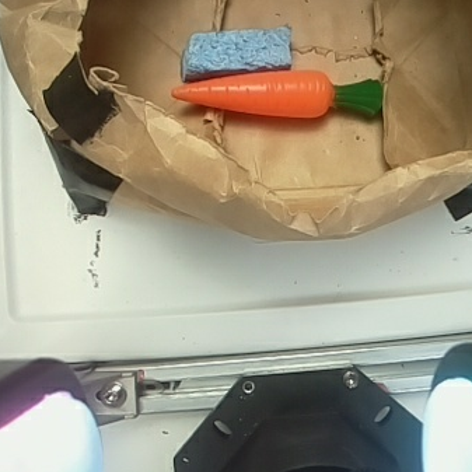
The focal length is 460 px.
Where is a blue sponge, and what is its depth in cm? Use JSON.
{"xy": [236, 49], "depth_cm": 27.3}
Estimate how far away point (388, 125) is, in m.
0.28
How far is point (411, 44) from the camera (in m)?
0.29
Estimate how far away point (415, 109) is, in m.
0.29
